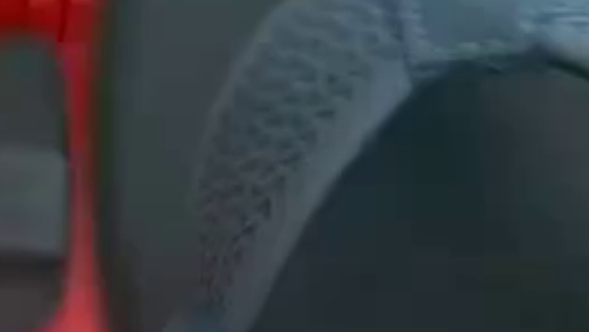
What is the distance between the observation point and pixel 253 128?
100 millimetres

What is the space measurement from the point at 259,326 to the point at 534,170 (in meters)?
0.07

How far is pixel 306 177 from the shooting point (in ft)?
0.31

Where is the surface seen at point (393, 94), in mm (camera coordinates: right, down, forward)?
(12, -9, 95)

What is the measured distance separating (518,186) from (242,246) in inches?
2.73

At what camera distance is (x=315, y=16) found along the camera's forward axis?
0.10 m

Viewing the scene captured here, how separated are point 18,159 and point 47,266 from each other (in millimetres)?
71

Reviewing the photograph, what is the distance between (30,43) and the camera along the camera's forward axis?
518 mm

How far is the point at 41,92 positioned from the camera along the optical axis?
1.646ft

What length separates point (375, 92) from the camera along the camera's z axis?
9.5cm

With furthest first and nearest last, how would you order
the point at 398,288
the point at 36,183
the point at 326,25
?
the point at 36,183 → the point at 398,288 → the point at 326,25

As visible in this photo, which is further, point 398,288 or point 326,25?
point 398,288

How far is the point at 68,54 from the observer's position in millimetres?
536

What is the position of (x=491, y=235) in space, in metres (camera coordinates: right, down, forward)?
(0.036, 0.013, 0.143)

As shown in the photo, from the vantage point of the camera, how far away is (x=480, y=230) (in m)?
0.14

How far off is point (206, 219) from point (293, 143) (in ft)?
0.05
